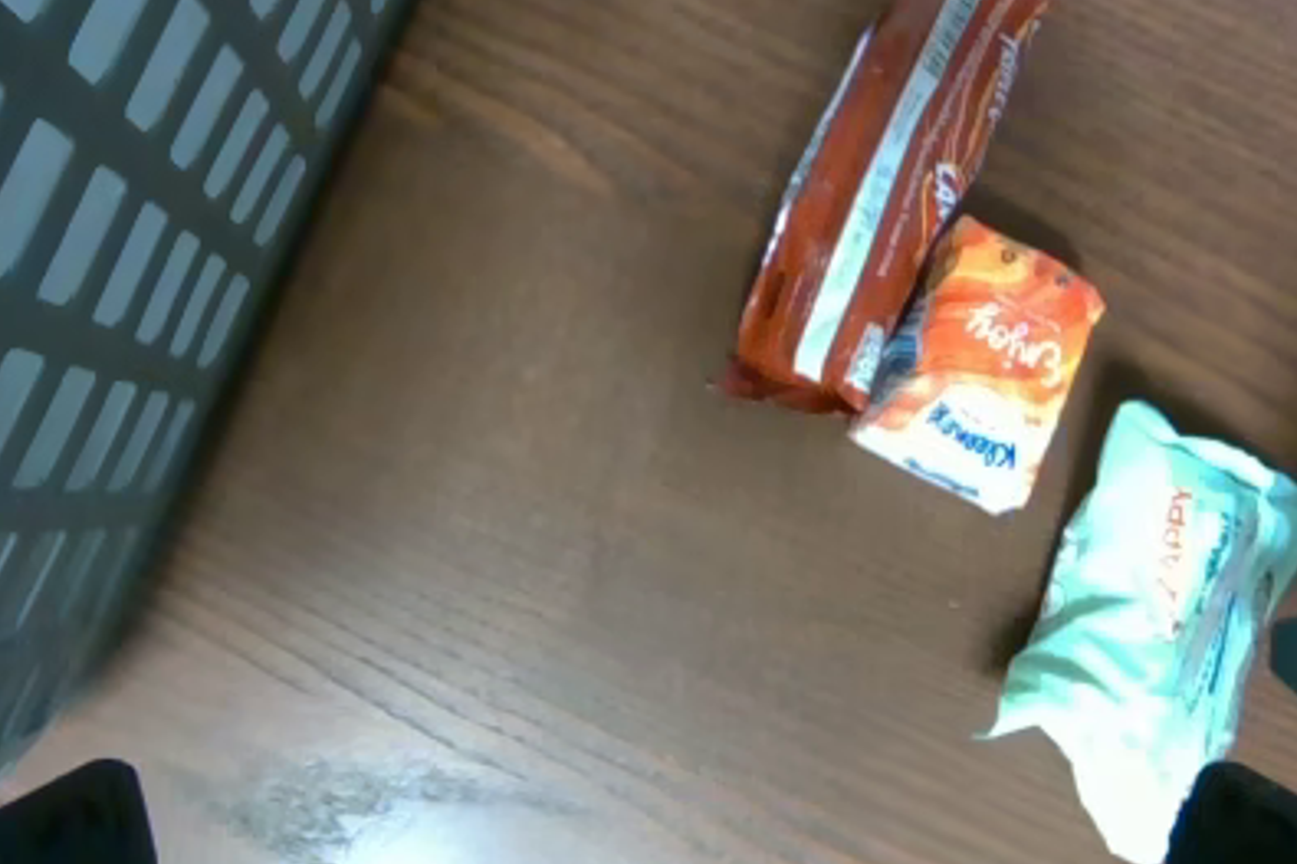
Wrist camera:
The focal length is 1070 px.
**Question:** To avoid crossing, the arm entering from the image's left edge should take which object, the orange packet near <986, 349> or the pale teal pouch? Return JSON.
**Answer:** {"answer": "the orange packet"}

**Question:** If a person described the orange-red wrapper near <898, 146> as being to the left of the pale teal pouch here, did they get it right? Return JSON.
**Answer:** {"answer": "yes"}

